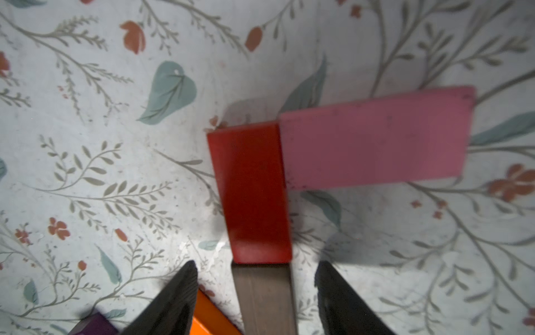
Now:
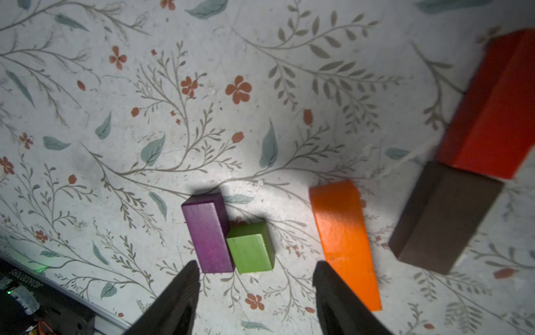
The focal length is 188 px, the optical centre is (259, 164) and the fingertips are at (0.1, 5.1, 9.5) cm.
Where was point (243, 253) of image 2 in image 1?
out of view
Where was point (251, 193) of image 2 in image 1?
[121, 306]
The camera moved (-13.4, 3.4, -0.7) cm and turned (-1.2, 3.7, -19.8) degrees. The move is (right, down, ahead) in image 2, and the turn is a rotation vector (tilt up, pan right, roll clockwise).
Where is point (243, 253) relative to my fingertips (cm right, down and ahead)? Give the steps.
Match in image 1: out of view, so can't triangulate
Depth ≈ 14.1 cm
Right of the camera ≈ -1.3 cm
Down from the camera ≈ 6.2 cm
From the fingertips = (right, down, depth) − fingertips = (-1.3, 6.2, 14.1) − (0.1, 5.1, 9.5) = (-1.4, 1.1, 4.6) cm
If I closed now, would that point be between the fingertips? no
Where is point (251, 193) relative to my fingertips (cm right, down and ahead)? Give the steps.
Match in image 1: (121, 306)
Lens distortion: small
With the camera's turn undone = (121, 306) rotated by (1.2, -3.7, 19.8) degrees = (61, 249)
Parallax in x = 61 − 251 = -190 px
Pixels from centre = 61 − 259 = -198 px
Depth = (focal length × move right − pixels from centre × move ahead) ÷ parallax = (188 × (-13.4) − (-198) × (-0.7)) ÷ (-190) = (-2519.2 − 138.6) ÷ (-190) = -2657.8 ÷ (-190) = 14.0 cm
Right of the camera ≈ -0.6 cm
Down from the camera ≈ 2.0 cm
From the fingertips = (right, down, depth) − fingertips = (-0.6, 2.0, 14.0) − (0.1, 5.1, 9.5) = (-0.7, -3.1, 4.5) cm
If I closed now, would that point be between the fingertips? no
